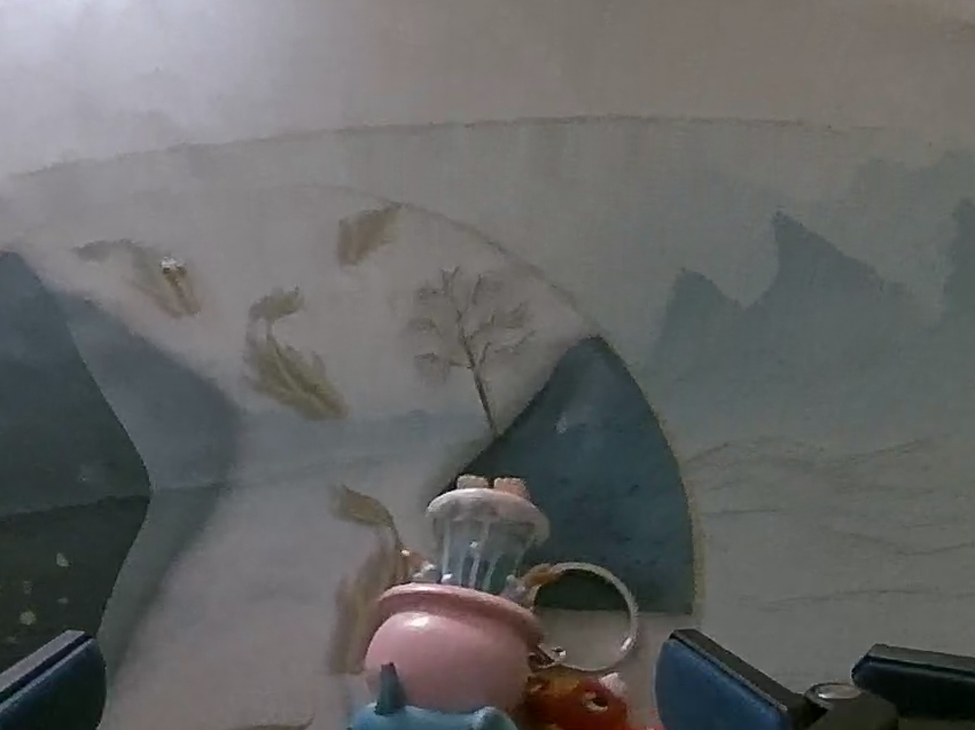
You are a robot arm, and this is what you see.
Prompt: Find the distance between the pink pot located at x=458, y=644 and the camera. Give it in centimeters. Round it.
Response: 17

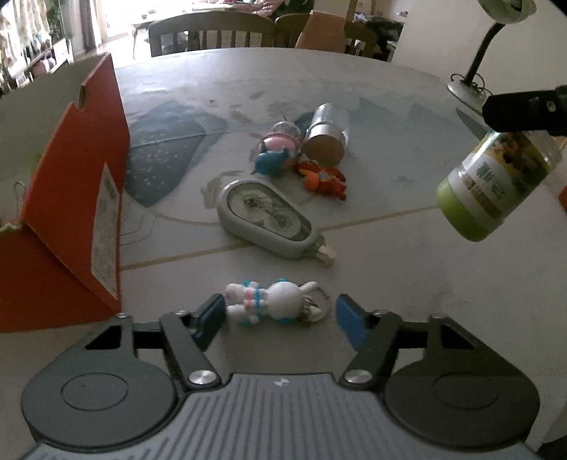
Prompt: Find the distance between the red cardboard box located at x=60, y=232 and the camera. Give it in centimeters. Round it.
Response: 9

